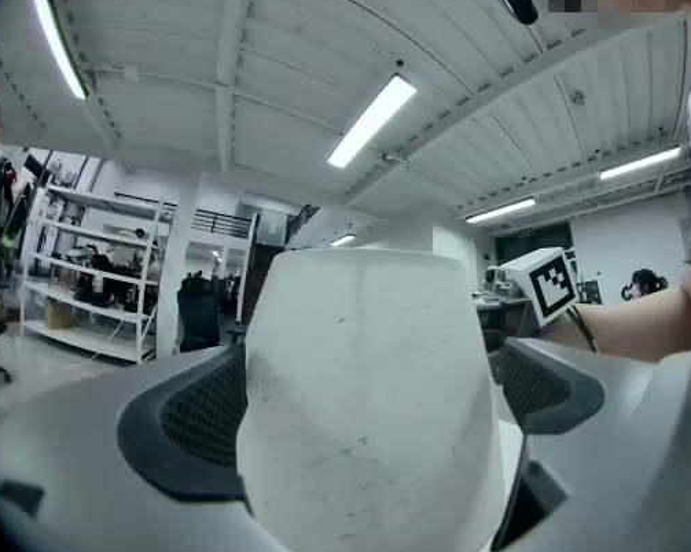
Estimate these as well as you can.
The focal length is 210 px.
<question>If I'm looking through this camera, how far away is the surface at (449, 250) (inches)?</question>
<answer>134.7 in.</answer>
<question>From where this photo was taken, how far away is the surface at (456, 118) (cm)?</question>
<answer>143.7 cm.</answer>
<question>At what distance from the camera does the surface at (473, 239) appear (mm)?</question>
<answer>3786 mm.</answer>
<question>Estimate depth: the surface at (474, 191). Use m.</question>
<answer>2.878 m.</answer>
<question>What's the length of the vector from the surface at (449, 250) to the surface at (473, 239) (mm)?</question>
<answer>917 mm.</answer>
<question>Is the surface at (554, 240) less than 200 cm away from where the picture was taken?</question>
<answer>No.</answer>
